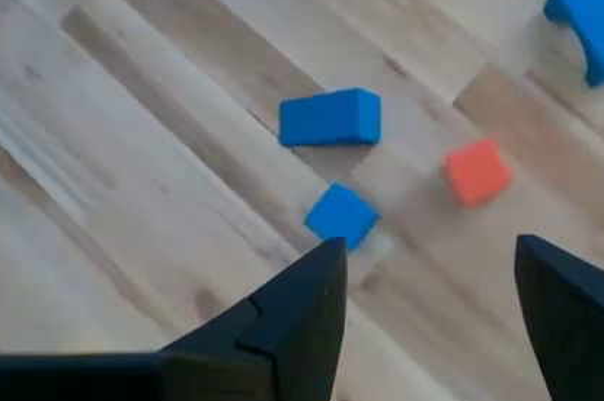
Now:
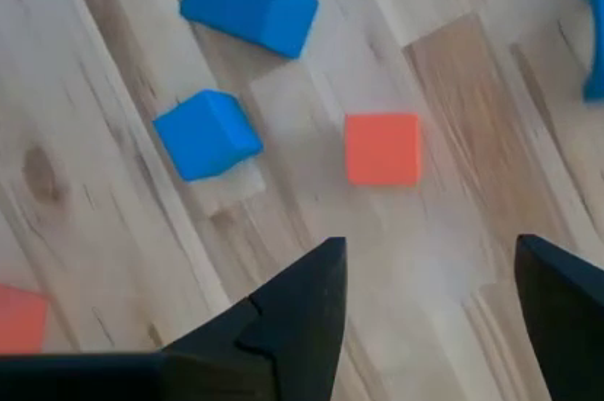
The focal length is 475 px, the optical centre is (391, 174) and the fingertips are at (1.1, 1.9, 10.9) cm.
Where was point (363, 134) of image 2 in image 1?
[461, 165]
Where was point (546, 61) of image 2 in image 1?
[553, 73]
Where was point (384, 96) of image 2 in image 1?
[453, 140]
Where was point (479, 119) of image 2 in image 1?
[525, 129]
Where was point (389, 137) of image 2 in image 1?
[480, 159]
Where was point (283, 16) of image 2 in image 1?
[360, 115]
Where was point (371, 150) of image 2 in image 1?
[472, 173]
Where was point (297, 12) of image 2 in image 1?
[368, 108]
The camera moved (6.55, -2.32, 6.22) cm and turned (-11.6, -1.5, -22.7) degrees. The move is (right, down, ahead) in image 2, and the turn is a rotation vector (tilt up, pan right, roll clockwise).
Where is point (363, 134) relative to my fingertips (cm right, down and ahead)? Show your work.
In image 1: (461, 165)
Lens distortion: small
Without the rotation = (461, 165) rotated by (11.6, 1.5, 22.7) degrees = (492, 101)
Parallax in x = 492 − 363 = 129 px
Pixels from centre = 492 − 391 = 101 px
Depth = (focal length × move right − pixels from centre × move ahead) ÷ parallax = (475 × 6.55 − 101 × 6.22) ÷ 129 = (3111.25 − 628.22) ÷ 129 = 2483.03 ÷ 129 = 19.2 cm
Right of the camera = (x − centre x) × depth ÷ focal length = (363 − 391) × 19.2 ÷ 475 = -1.1 cm
Down from the camera = (y − centre y) × depth ÷ focal length = (134 − 174) × 19.2 ÷ 475 = -1.6 cm
From the fingertips = (right, down, depth) − fingertips = (-1.1, -1.6, 19.2) − (1.1, 1.9, 10.9) = (-2.2, -3.5, 8.3) cm
If I closed now, would that point be between the fingertips? no
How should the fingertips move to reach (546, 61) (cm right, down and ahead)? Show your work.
In image 1: (553, 73)
Lens distortion: small
Without the rotation = (553, 73) rotated by (11.6, 1.5, 22.7) degrees = (623, 47)
Parallax in x = 623 − 546 = 77 px
Pixels from centre = 623 − 391 = 232 px
Depth = (focal length × move right − pixels from centre × move ahead) ÷ parallax = (475 × 6.55 − 232 × 6.22) ÷ 77 = (3111.25 − 1443.04) ÷ 77 = 1668.21 ÷ 77 = 21.7 cm
Right of the camera = (x − centre x) × depth ÷ focal length = (546 − 391) × 21.7 ÷ 475 = 7.1 cm
Down from the camera = (y − centre y) × depth ÷ focal length = (61 − 174) × 21.7 ÷ 475 = -5.2 cm
From the fingertips = (right, down, depth) − fingertips = (7.1, -5.2, 21.7) − (1.1, 1.9, 10.9) = (6.0, -7.1, 10.8) cm
If I closed now, would that point be between the fingertips? no
